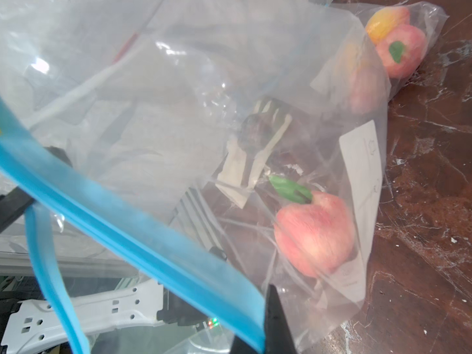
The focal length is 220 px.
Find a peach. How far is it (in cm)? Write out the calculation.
Pixel: (401, 49)
Opposite edges: (386, 35), (417, 66)
Span in pixels = √((417 - 386)² + (66 - 35)²) = 44 px
Actual span ≈ 7.0 cm
Depth = focal length · actual span / span in pixels = 220 · 7.0 / 44 = 35.0 cm
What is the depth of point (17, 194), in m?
0.120
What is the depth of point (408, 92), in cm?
38.7
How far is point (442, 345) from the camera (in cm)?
26.5
